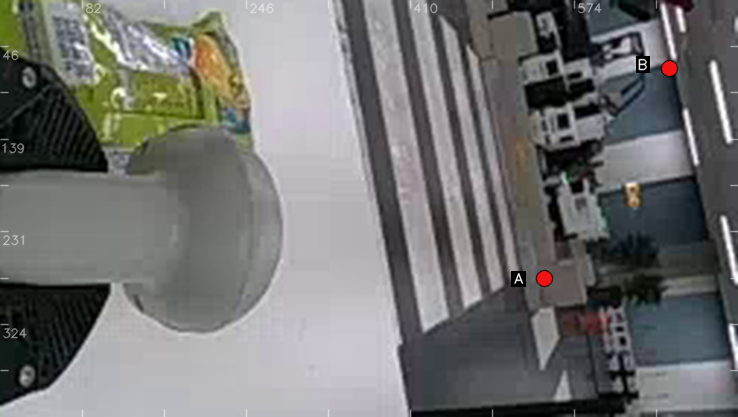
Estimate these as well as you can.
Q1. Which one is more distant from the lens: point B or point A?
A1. point B

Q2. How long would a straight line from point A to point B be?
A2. 873 cm

